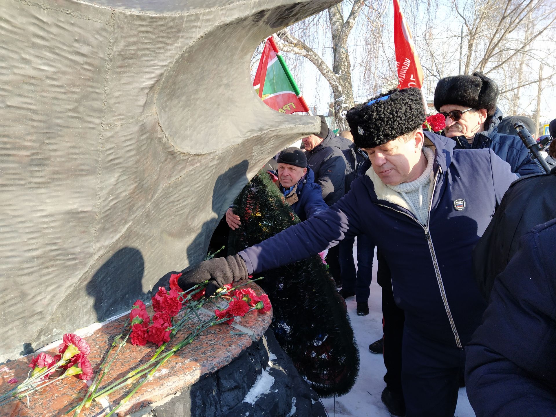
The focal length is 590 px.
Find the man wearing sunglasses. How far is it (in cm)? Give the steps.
Location: (479, 119)
Edge pixels: (442, 79), (528, 173)
Apparent span = sqrt((528 - 442)^2 + (173 - 79)^2) = 127 px
Real span ≈ 55.0 cm
Depth = focal length * real span / apparent span = 590 * 55.0 / 127 = 255.5 cm
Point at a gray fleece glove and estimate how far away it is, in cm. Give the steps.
Location: (215, 273)
Edge pixels: (177, 283), (246, 265)
Apparent span = sqrt((246 - 177)^2 + (283 - 265)^2) = 71 px
Real span ≈ 23.7 cm
Depth = focal length * real span / apparent span = 590 * 23.7 / 71 = 196.9 cm
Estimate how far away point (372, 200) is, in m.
2.13
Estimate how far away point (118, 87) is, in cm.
172.0
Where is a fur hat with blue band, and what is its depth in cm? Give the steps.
Location: (386, 117)
Edge pixels: (351, 133), (422, 100)
Apparent span = sqrt((422 - 351)^2 + (133 - 100)^2) = 78 px
Real span ≈ 26.2 cm
Depth = focal length * real span / apparent span = 590 * 26.2 / 78 = 198.2 cm
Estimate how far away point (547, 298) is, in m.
1.31
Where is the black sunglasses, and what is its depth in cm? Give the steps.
Location: (454, 114)
Edge pixels: (438, 114), (472, 109)
Apparent span = sqrt((472 - 438)^2 + (114 - 109)^2) = 34 px
Real span ≈ 14.8 cm
Depth = focal length * real span / apparent span = 590 * 14.8 / 34 = 256.8 cm
